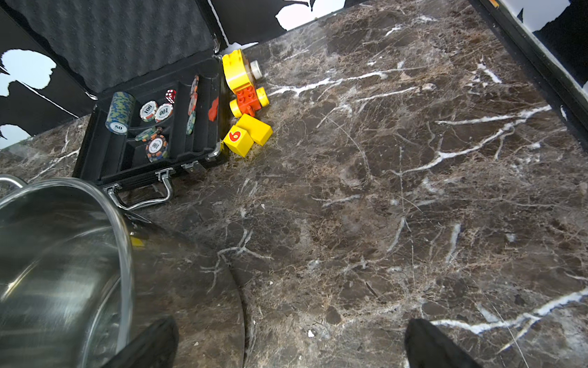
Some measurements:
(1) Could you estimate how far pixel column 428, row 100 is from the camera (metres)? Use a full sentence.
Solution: Pixel column 428, row 100 has a depth from the camera of 0.324 m.
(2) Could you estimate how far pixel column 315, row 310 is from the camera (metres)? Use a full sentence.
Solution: Pixel column 315, row 310 has a depth from the camera of 0.257 m.
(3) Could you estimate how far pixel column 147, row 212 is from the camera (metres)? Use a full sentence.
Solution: Pixel column 147, row 212 has a depth from the camera of 0.373 m.
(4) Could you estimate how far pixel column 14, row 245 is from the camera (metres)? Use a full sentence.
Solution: Pixel column 14, row 245 has a depth from the camera of 0.224 m.
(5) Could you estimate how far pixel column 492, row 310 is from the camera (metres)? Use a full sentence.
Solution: Pixel column 492, row 310 has a depth from the camera of 0.220 m.
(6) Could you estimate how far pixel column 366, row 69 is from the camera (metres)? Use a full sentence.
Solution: Pixel column 366, row 69 has a depth from the camera of 0.373 m.
